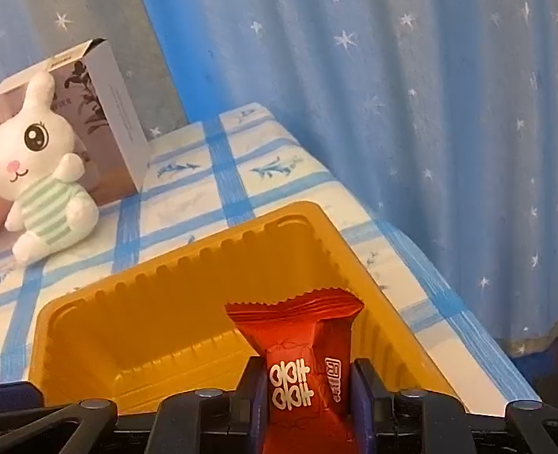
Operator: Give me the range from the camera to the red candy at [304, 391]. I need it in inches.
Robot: The depth is 5.0 in.
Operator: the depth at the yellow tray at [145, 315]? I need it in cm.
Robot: About 35.5 cm.
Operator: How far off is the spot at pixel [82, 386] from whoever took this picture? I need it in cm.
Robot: It's about 31.6 cm away.
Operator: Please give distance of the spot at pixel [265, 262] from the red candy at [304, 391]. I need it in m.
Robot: Best guess: 0.238 m.
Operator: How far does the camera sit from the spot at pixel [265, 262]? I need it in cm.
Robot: It's about 36.4 cm away.
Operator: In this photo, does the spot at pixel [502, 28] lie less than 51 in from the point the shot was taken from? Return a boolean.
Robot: True
